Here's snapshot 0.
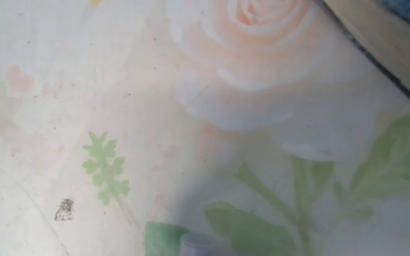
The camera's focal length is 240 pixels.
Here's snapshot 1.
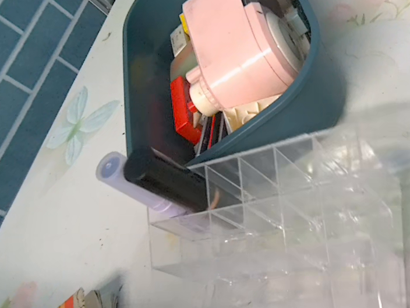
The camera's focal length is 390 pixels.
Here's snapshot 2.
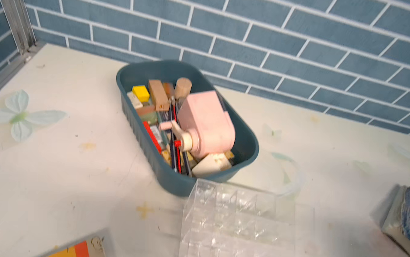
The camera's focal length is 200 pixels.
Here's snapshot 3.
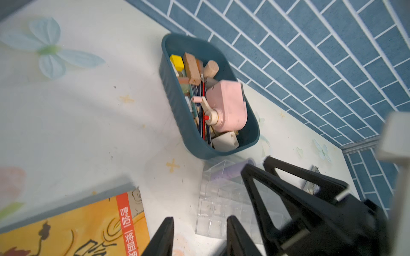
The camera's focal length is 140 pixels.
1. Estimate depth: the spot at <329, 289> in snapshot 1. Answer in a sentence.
The depth is 22.9 cm.
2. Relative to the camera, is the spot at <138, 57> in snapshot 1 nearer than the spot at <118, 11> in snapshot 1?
Yep.
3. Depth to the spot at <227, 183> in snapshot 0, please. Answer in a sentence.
It's 11.8 cm away.
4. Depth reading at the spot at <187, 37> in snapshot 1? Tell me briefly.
43.0 cm from the camera.
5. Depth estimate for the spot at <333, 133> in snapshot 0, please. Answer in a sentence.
The spot at <333, 133> in snapshot 0 sits about 11.8 cm away.
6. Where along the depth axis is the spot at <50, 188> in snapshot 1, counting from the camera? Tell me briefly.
52.6 cm from the camera.
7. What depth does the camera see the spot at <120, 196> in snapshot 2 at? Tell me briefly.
Depth: 26.1 cm.
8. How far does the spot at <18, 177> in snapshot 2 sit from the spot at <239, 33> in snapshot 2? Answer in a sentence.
They're about 46.8 cm apart.
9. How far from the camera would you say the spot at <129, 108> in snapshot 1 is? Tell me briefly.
Roughly 34.6 cm.
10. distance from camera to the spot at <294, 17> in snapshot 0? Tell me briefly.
12.4 cm or so.
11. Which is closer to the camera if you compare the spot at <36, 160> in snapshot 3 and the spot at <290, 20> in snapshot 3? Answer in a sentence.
It looks like the spot at <36, 160> in snapshot 3 is nearer.
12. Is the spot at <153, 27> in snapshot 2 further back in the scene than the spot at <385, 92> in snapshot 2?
Nope.
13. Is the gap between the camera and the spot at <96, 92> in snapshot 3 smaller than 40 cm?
Yep.
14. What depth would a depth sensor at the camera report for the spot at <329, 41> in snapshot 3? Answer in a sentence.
Its depth is about 37.5 cm.
